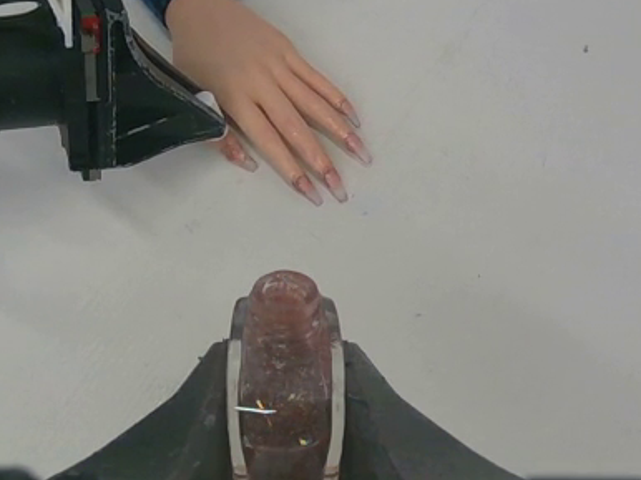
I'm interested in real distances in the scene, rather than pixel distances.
Q1. What's the as-the-crow-flies distance from point (268, 143) to point (211, 273)?
A1. 94 millimetres

Q2. Assess if point (211, 273) is at a larger distance from the camera than point (178, 401). (Y/N)
A2. Y

Q3. Hey, which is nearer the camera, point (274, 419) or point (77, 206)?
A3. Point (274, 419)

Q4. how far is it point (552, 221) to point (274, 419)
A4. 350 millimetres

Q5. What is the depth value of point (223, 32)?
A5. 455 millimetres

Q6. Tell me the distance from the viewpoint to point (268, 143).
A6. 435 millimetres

Q7. distance camera point (552, 221)
A7. 419 millimetres

